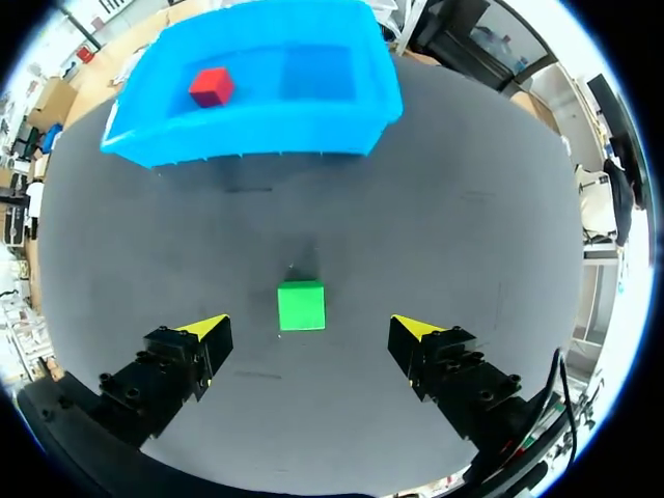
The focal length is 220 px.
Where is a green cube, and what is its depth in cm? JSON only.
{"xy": [301, 300], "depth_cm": 13.5}
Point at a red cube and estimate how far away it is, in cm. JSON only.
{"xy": [211, 88], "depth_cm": 13.8}
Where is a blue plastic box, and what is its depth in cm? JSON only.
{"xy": [309, 64], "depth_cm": 17.0}
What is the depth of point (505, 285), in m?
0.168
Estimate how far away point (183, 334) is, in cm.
6.5
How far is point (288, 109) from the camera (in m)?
0.101
